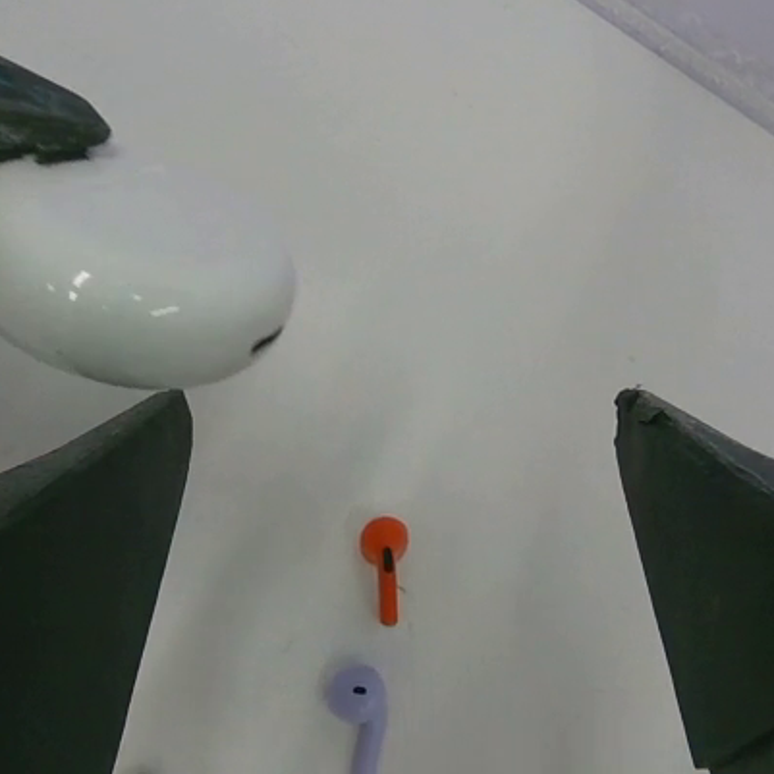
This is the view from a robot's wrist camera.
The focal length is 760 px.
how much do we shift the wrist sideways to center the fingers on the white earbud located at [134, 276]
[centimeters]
3.4 centimeters to the left

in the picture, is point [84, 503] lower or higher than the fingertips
lower

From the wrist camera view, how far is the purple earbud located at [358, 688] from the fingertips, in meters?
about 0.108 meters

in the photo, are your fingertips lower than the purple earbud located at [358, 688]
no

